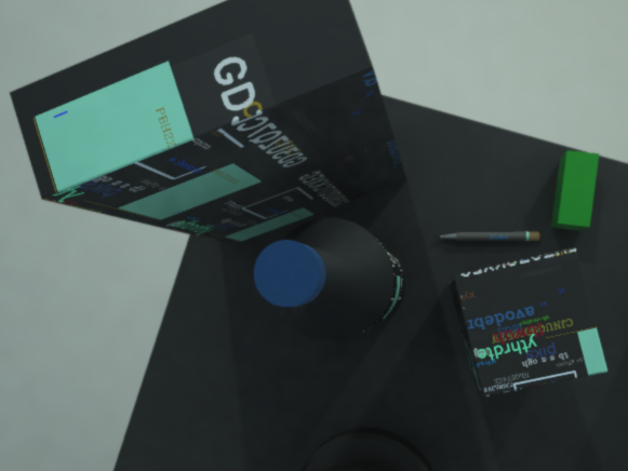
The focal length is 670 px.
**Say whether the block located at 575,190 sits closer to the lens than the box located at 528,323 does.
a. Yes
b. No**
b.

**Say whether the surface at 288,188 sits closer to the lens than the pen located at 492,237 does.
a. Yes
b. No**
a.

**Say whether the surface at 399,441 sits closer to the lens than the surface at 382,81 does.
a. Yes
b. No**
a.

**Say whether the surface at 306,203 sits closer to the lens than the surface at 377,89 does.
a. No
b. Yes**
a.

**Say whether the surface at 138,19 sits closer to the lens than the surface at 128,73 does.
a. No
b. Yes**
a.

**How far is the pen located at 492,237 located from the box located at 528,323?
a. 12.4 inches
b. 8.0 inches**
b.

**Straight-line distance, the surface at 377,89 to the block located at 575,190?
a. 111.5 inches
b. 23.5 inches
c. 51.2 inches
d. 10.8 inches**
d.

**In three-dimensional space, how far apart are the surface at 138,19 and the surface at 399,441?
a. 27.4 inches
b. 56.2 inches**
b.

